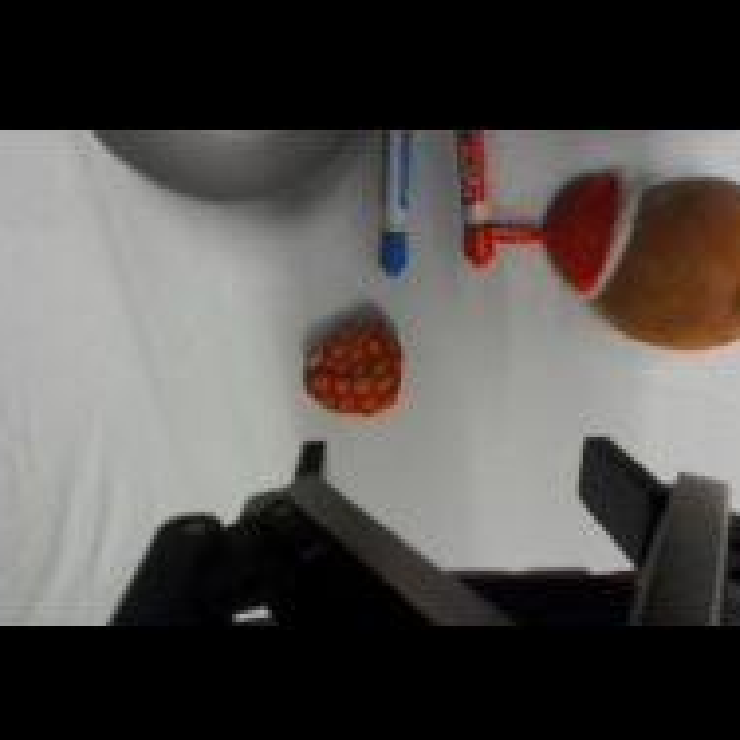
Please report the distance between the lens and point (x=230, y=226).
Answer: 33.2 cm
Checking: how far is point (x=706, y=186) from my camera right now?
Answer: 27.3 cm
Point (x=348, y=348) — depth?
Answer: 32.1 cm
How far is point (x=159, y=332) located from point (x=308, y=246)?
Answer: 13.1 cm
I'd like to know which is nearer the camera: point (x=159, y=332) or point (x=415, y=541).
Answer: Point (x=159, y=332)
